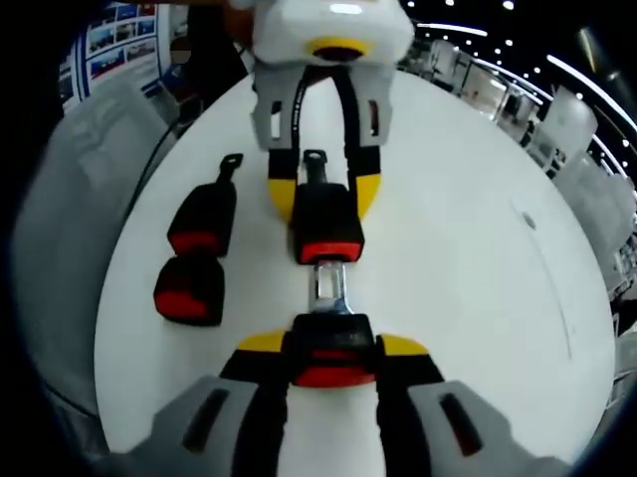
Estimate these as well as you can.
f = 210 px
Question: Between pixel [364, 81] and pixel [286, 275], how much farther out is the latter? Use metres. A rough figure will do.
Answer: The gap is 0.05 m.

Question: How far does pixel [450, 311] lie from the point of view of this shot? Use metres. A rough figure will do.
Answer: Depth: 0.15 m.

Question: Which of pixel [324, 123] and pixel [340, 311] is the camera farther from?
Answer: My answer is pixel [324, 123].

Question: How far is pixel [152, 296] from where the picture was taken? Use metres. A rough figure will do.
Answer: Its depth is about 0.13 m.

Question: Pixel [372, 186] — depth? Use metres. A rough figure will do.
Answer: Somewhere near 0.16 m.

